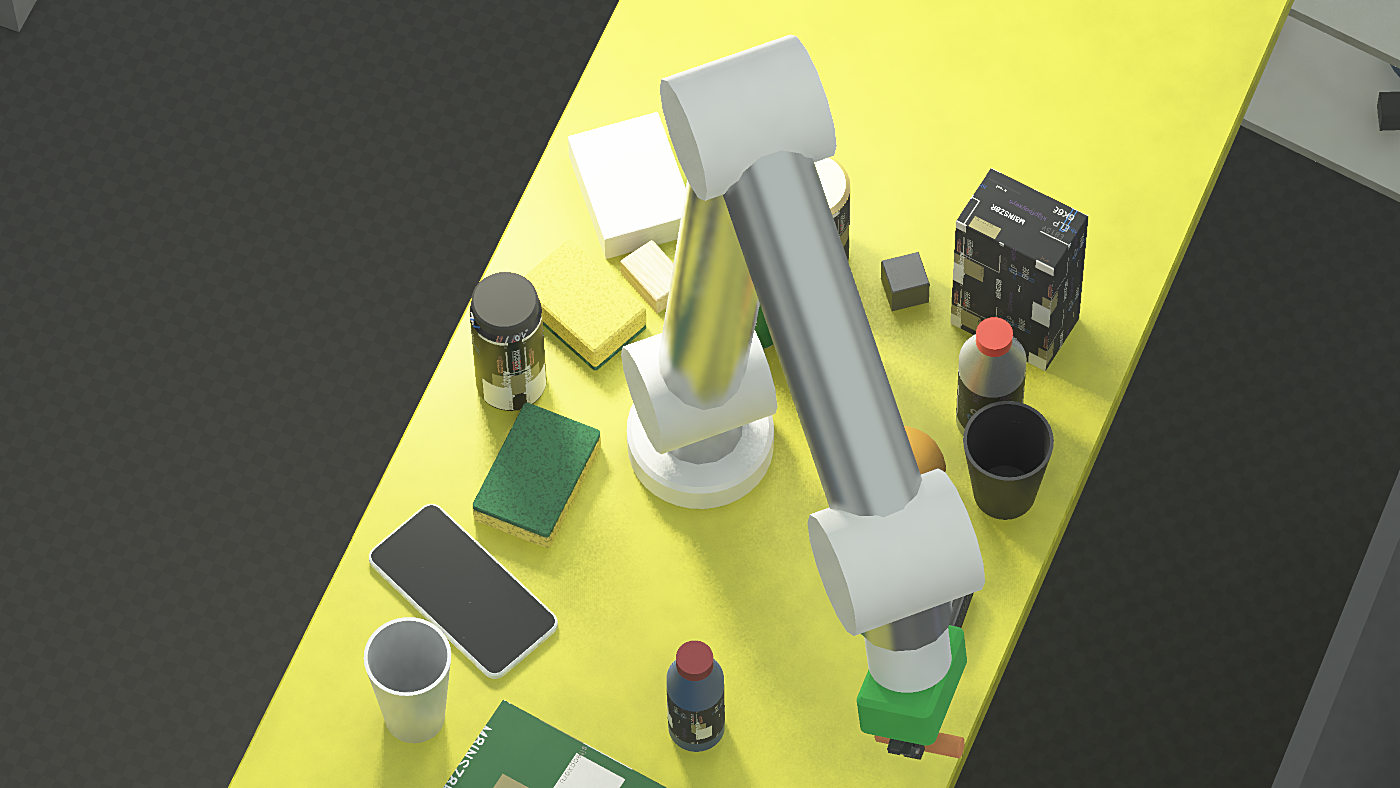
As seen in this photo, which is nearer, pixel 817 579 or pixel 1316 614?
pixel 817 579

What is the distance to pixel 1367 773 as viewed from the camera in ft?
17.110

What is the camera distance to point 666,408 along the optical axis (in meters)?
4.760

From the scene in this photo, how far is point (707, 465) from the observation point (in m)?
4.862

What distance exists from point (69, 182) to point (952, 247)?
1.386m

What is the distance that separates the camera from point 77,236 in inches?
238.00

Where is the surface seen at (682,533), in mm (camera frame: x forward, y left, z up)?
(4871, 15, -116)

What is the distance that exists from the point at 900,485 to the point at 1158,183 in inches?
34.29

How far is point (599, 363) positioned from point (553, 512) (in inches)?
6.11

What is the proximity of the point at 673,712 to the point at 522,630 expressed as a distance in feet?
0.547

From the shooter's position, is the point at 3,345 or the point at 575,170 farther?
the point at 3,345

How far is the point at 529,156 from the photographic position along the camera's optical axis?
608.5cm

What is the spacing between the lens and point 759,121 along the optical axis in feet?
13.781

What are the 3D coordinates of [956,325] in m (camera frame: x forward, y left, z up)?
(4.960, -0.217, 0.058)

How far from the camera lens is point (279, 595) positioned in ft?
19.168

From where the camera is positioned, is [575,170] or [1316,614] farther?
[1316,614]

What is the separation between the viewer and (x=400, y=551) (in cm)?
485.7

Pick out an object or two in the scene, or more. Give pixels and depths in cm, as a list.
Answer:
- block [649,274]: 496.4 cm
- cup [1007,457]: 488.4 cm
